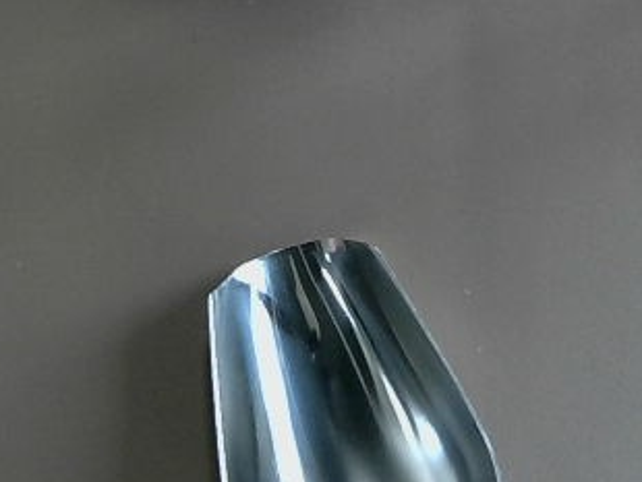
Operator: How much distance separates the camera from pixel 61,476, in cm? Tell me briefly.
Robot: Roughly 38.3 cm from the viewpoint.
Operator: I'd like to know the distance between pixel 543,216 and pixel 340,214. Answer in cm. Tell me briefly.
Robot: Around 8.5 cm.
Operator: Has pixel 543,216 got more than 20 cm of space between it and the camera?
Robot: yes
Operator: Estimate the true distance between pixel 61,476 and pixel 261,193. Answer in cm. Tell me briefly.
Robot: Somewhere around 13.7 cm.
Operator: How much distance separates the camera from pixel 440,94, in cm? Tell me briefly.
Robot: Roughly 40.8 cm.
